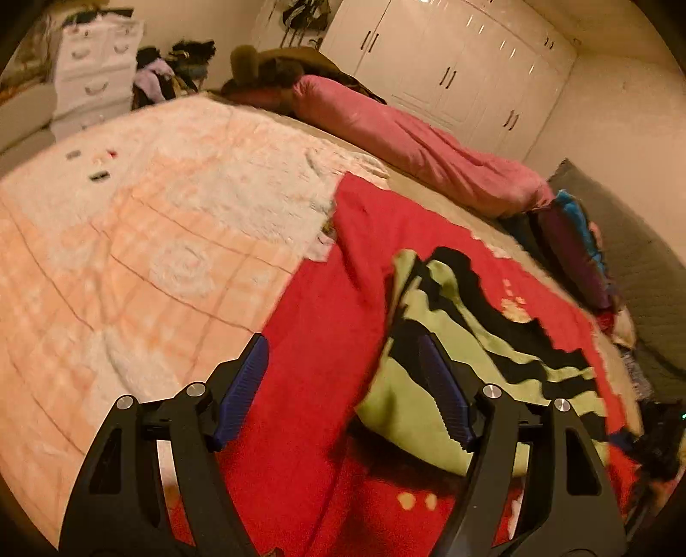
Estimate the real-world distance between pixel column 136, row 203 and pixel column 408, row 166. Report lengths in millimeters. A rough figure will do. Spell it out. Six hundred eighty-three millimetres.
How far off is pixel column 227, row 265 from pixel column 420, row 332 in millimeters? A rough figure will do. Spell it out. One hundred seventy-seven millimetres.
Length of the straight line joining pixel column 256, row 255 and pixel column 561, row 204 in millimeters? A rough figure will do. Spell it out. Eight hundred fifty-three millimetres.
